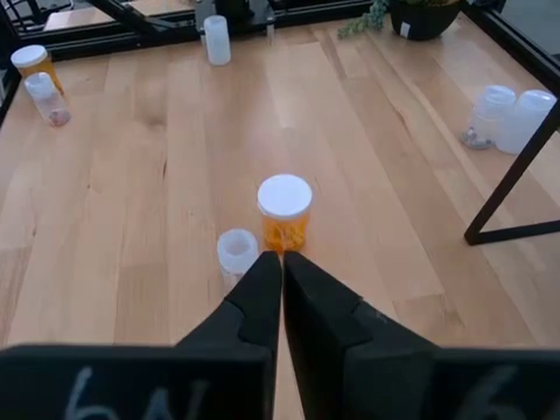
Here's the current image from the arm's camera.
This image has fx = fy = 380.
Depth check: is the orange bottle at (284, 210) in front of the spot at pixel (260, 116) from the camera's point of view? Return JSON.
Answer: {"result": true}
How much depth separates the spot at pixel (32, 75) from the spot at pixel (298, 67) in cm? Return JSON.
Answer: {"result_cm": 10.6}
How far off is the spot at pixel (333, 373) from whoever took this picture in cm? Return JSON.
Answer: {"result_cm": 6.8}
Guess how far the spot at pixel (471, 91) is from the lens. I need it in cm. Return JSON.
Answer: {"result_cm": 50.6}
